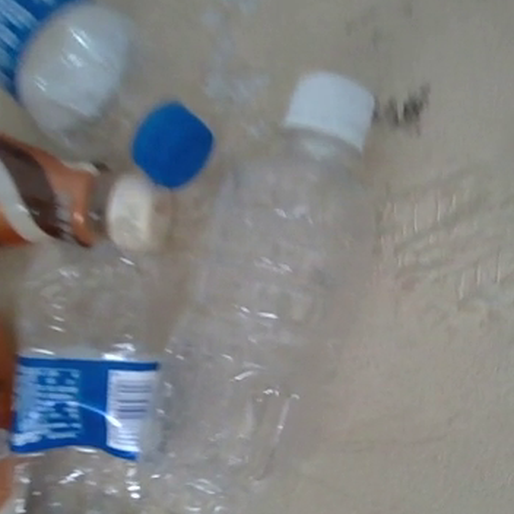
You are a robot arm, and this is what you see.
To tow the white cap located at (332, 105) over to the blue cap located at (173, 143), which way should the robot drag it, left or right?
Left
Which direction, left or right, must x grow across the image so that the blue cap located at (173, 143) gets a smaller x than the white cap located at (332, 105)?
Right
